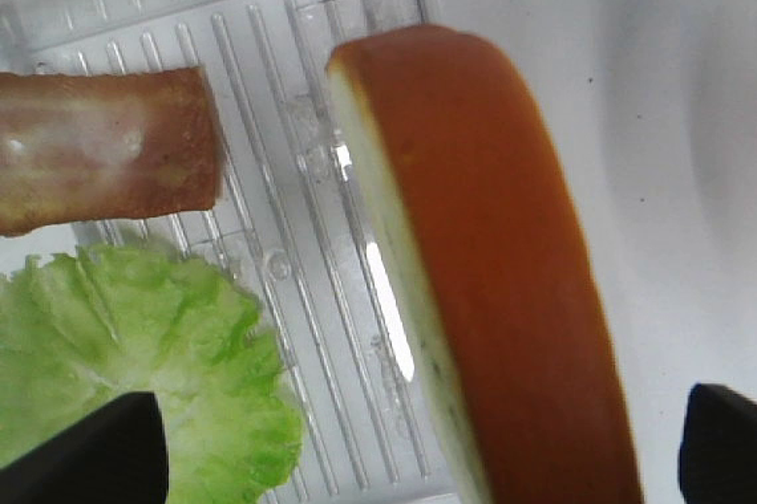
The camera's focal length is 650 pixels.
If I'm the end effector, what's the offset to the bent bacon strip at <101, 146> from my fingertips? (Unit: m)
0.096 metres left, 0.034 metres up and 0.100 metres forward to reach the bent bacon strip at <101, 146>.
